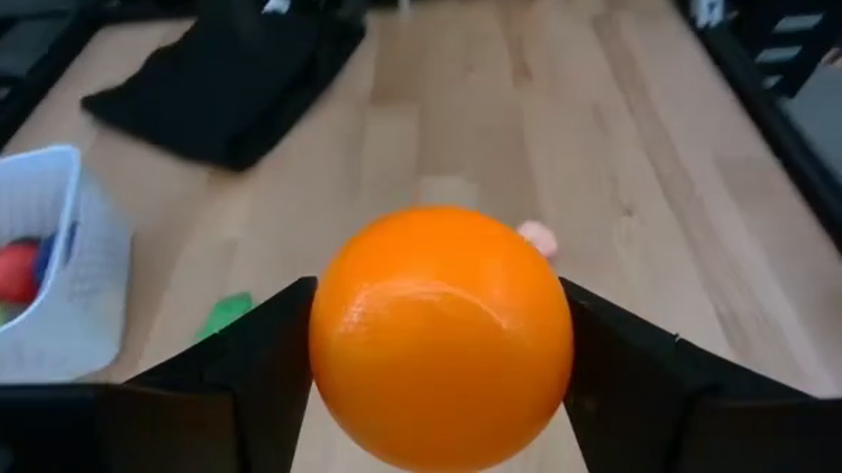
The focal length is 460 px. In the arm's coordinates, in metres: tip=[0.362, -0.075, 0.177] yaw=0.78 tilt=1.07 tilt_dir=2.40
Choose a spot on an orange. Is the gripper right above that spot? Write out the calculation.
Orange: pixel (442, 346)
Going straight down, the gripper lands at: (435, 302)
Offset right in the picture ≈ 0.000 m
Offset up in the picture ≈ -0.024 m
Picture right, in the arm's axes = (cos(yaw), sin(yaw)) = (cos(0.78), sin(0.78)) = (0.711, 0.703)
Picture up, in the arm's axes = (-sin(yaw), cos(yaw)) = (-0.703, 0.711)
Move = offset right × picture right + offset up × picture up = 0.000 × (0.711, 0.703) + (-0.024) × (-0.703, 0.711) = (0.017, -0.017) m
Goal = tip + move = (0.362, -0.075) + (0.017, -0.017) = (0.379, -0.092) m
Distance to move = √(0.017² + (-0.017)²) = 0.024 m
Lined up (within 0.02 m)? 0.024 ≥ 0.02, so no
